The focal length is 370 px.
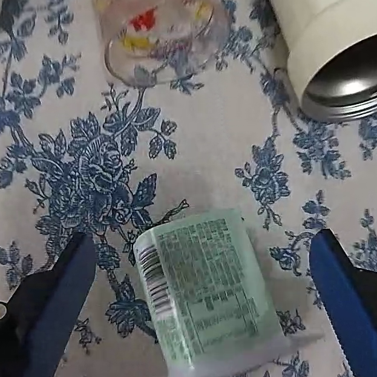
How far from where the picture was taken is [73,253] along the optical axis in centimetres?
9.5

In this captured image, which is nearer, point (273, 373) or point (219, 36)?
point (273, 373)

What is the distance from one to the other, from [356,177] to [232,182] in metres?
0.085

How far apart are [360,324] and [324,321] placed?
0.412 ft

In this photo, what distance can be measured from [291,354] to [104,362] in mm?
94

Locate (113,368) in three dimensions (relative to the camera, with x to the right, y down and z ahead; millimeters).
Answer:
(-36, 86, 160)

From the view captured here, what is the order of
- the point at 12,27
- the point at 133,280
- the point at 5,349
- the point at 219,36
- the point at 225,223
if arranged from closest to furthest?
the point at 5,349 < the point at 225,223 < the point at 133,280 < the point at 12,27 < the point at 219,36

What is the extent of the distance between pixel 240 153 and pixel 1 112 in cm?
13.4

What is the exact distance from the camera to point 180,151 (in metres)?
0.197

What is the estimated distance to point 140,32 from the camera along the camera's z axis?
0.688 ft

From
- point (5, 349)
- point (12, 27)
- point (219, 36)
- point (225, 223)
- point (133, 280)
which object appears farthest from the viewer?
point (219, 36)

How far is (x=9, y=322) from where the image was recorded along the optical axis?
0.069m

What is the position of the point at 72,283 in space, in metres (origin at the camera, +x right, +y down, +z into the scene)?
(-0.029, 0.025, 0.090)

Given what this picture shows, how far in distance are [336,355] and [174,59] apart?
196 millimetres

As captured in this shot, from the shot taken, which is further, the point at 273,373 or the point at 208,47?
the point at 208,47

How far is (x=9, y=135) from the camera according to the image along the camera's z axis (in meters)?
0.178

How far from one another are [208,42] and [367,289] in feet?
0.606

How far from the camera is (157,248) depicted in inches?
5.28

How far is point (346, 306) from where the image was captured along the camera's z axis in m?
0.083

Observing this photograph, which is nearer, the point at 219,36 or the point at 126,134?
the point at 126,134

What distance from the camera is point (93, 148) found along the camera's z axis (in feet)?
0.611

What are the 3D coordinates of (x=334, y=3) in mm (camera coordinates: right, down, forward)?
(73, -92, 160)

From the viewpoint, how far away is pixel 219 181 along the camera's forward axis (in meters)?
0.197
